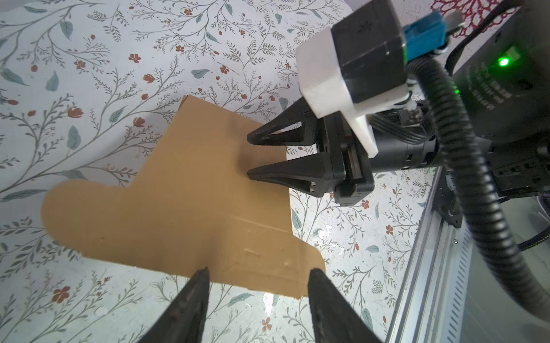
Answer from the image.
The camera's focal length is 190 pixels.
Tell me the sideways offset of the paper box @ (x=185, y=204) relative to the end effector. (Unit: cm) Left: 5.8 cm
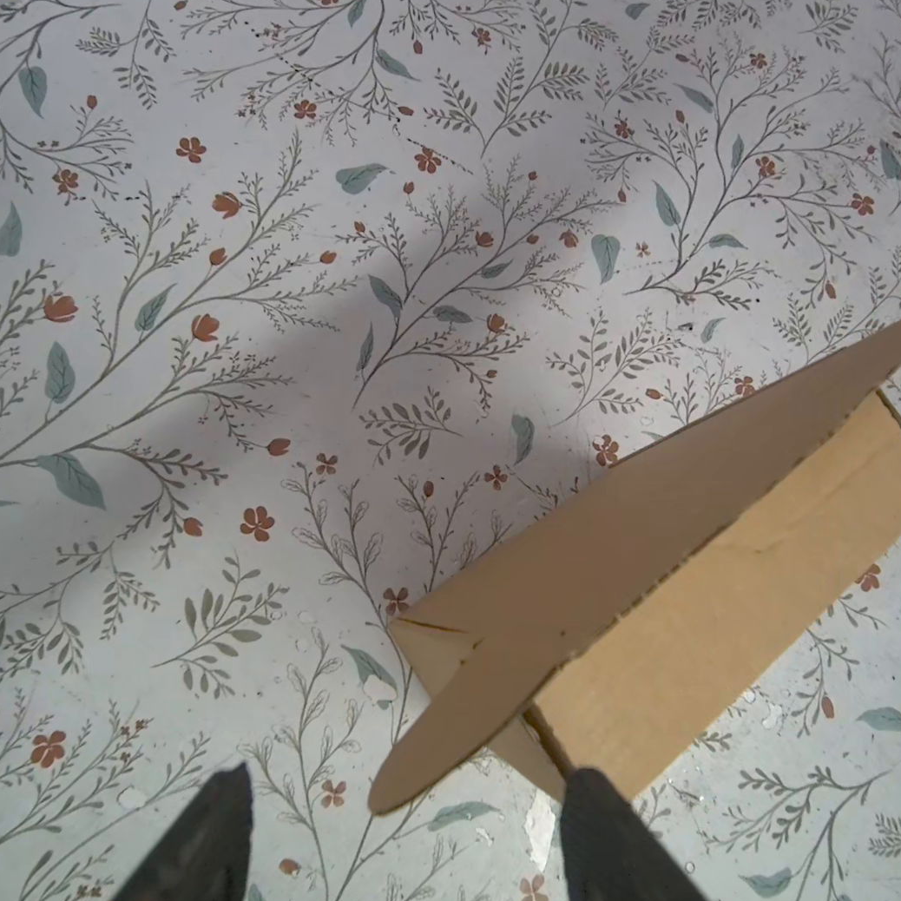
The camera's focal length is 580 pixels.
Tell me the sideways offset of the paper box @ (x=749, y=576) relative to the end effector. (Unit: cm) Right: 9.2 cm
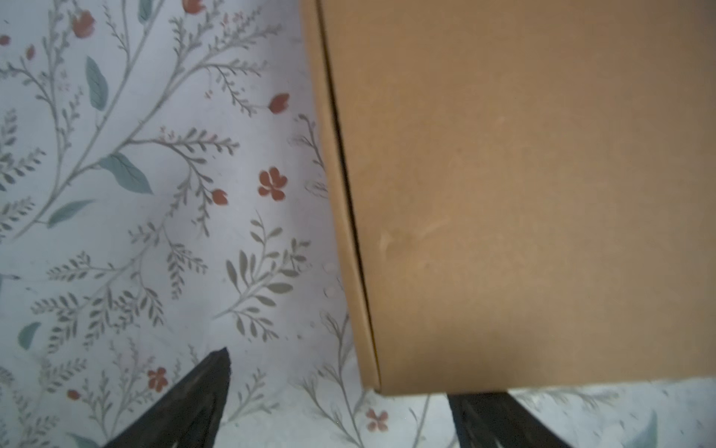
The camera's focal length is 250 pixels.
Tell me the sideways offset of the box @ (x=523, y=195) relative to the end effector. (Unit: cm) Right: 4.9 cm
